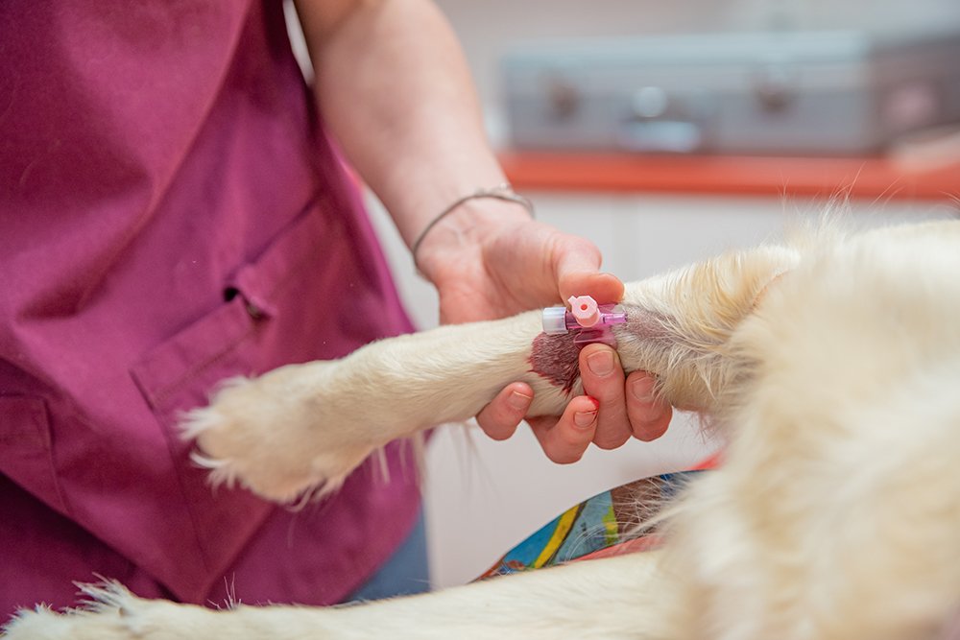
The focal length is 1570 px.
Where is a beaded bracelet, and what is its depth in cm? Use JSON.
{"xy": [476, 195], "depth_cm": 88.1}
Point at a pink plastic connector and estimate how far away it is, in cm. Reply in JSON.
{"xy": [588, 322], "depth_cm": 74.1}
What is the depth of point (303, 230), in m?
0.85
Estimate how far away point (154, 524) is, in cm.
77.1
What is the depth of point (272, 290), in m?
0.82
